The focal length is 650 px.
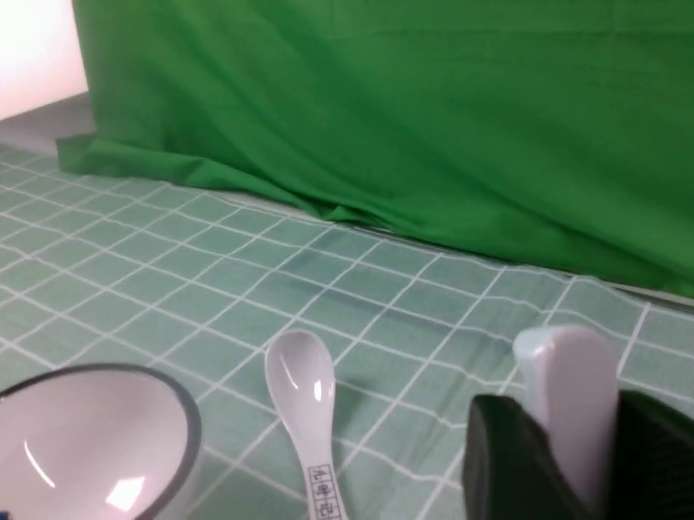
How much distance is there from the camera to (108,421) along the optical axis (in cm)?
30.5

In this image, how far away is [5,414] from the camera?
0.29 metres

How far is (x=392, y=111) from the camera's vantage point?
1.606ft

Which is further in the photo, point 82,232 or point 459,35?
point 82,232

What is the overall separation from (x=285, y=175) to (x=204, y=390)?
0.834 feet

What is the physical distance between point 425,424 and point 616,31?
25.0cm

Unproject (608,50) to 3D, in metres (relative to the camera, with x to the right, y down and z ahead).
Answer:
(0.153, -0.123, 0.396)

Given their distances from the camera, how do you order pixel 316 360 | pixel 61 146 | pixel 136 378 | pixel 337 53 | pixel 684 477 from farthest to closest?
1. pixel 61 146
2. pixel 337 53
3. pixel 316 360
4. pixel 136 378
5. pixel 684 477

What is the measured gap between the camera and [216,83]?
581 mm

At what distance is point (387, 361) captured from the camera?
1.267 feet

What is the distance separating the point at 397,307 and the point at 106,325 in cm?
19.4

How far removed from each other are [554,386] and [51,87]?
0.95 metres

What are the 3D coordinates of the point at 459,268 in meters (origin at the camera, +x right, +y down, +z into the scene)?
(0.080, 0.006, 0.470)

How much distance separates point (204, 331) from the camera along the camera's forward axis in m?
0.42

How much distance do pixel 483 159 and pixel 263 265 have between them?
17.6cm

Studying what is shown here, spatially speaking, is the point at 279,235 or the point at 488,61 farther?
the point at 279,235

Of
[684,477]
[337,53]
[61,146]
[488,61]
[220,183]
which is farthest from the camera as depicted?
[61,146]

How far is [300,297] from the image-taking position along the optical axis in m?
0.45

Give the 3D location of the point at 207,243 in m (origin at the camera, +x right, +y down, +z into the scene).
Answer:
(-0.112, -0.013, 0.523)

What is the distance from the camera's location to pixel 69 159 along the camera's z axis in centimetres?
69.1

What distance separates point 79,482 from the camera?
28.4 cm

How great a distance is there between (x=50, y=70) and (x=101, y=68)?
0.30 m

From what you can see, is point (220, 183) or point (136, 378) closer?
point (136, 378)
